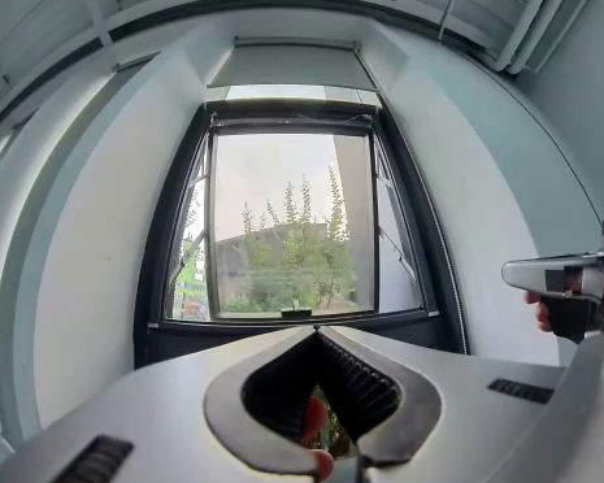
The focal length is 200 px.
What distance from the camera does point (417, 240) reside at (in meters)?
0.483

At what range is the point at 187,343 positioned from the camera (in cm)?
38.7

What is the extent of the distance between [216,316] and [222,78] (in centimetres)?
100.0

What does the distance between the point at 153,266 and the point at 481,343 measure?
78.2 centimetres

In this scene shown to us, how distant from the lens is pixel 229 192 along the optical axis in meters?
0.754

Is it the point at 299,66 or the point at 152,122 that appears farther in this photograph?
the point at 299,66

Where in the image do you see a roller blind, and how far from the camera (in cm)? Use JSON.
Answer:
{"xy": [294, 66], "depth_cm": 72.7}

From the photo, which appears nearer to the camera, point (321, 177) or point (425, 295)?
point (425, 295)

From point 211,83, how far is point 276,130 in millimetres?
353

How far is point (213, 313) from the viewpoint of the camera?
74.6 centimetres

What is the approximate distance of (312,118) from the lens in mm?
678

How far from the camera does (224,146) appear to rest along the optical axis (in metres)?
0.747

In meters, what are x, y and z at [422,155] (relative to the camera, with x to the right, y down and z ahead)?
(0.370, -0.266, 0.505)

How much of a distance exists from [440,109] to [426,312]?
0.538 metres

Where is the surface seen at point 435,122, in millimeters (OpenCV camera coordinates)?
(368, -331, 417)

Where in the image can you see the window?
(292, 222)

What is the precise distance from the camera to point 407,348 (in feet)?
0.250

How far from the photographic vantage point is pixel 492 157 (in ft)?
0.874

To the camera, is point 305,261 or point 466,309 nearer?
point 466,309
